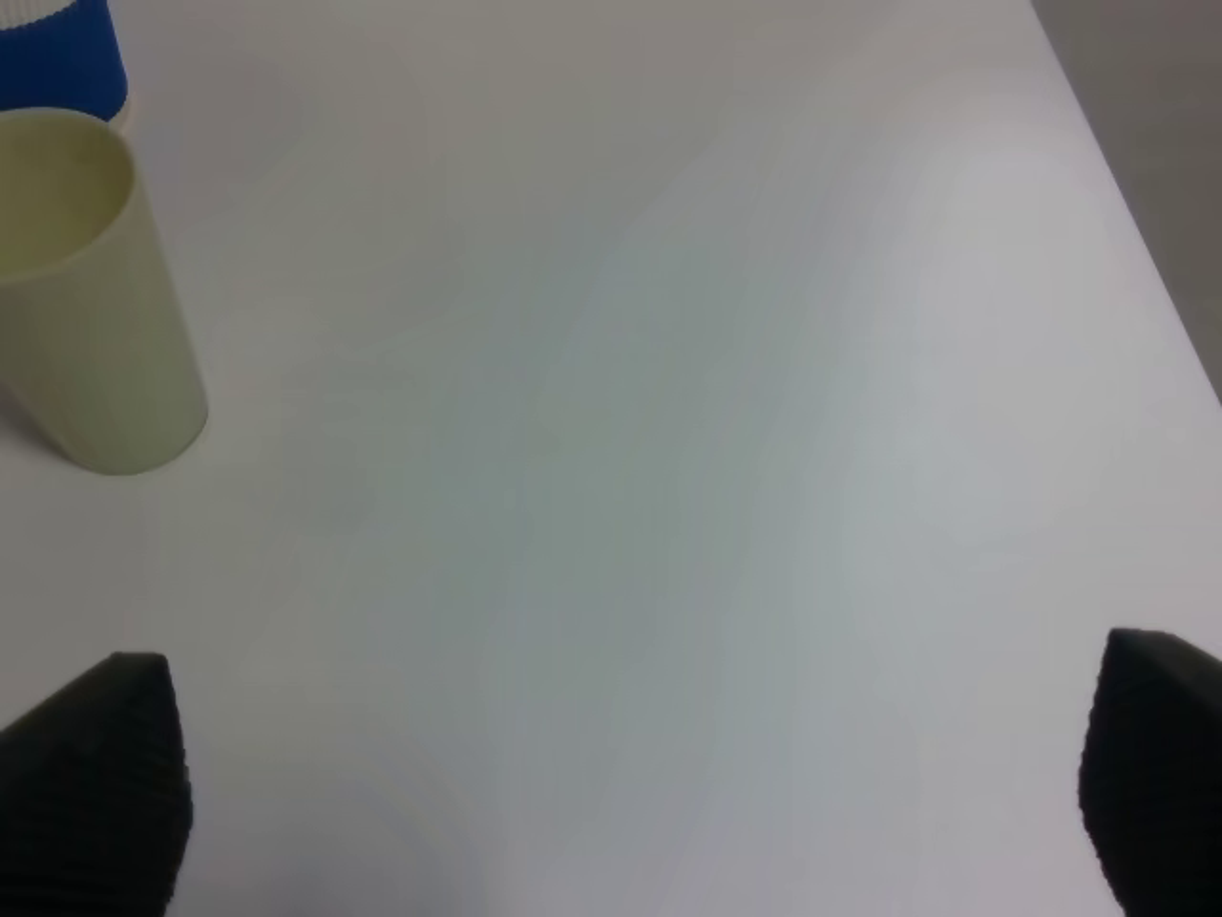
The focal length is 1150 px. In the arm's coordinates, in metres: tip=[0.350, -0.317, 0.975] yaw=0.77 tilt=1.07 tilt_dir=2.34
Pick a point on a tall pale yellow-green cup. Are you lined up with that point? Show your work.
Tall pale yellow-green cup: at (86, 287)
Where the gripper would land if lowered vertically: below the image
Error right in the image ~ -0.146 m
Error up in the image ~ 0.189 m
Image right, in the arm's axes = (cos(yaw), sin(yaw)) = (cos(0.77), sin(0.77)) = (0.718, 0.696)
Image up, in the arm's axes = (-sin(yaw), cos(yaw)) = (-0.696, 0.718)
Move = error right * image right + error up * image up = -0.146 * (0.718, 0.696) + 0.189 * (-0.696, 0.718) = (-0.236, 0.034) m
New position = tip + move = (0.350, -0.317) + (-0.236, 0.034) = (0.114, -0.283) m
Length of the move = sqrt((-0.236)**2 + 0.034**2) = 0.238 m
Lined up (within 0.02 m)? 0.238 >= 0.02, so no
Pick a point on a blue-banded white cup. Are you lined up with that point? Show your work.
Blue-banded white cup: at (56, 42)
Where the gripper would land if lowered vertically: below the image
Error right in the image ~ -0.205 m
Error up in the image ~ 0.343 m
Image right, in the arm's axes = (cos(yaw), sin(yaw)) = (cos(0.77), sin(0.77)) = (0.718, 0.696)
Image up, in the arm's axes = (-sin(yaw), cos(yaw)) = (-0.696, 0.718)
Move = error right * image right + error up * image up = -0.205 * (0.718, 0.696) + 0.343 * (-0.696, 0.718) = (-0.386, 0.104) m
New position = tip + move = (0.350, -0.317) + (-0.386, 0.104) = (-0.036, -0.213) m
Length of the move = sqrt((-0.386)**2 + 0.104**2) = 0.400 m
Lined up (within 0.02 m)? 0.400 >= 0.02, so no
